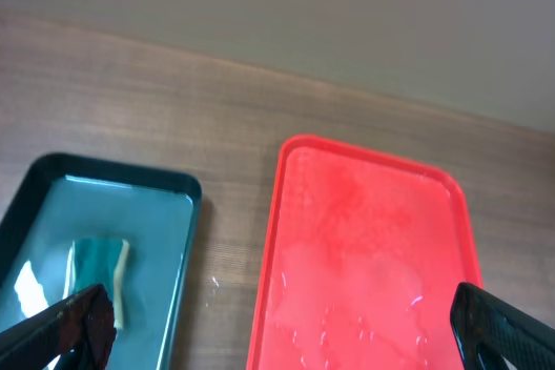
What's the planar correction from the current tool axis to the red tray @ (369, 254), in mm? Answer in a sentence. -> Go 115mm to the right and 213mm down.
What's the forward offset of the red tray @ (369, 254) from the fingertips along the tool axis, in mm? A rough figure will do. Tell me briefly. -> Still 291mm.
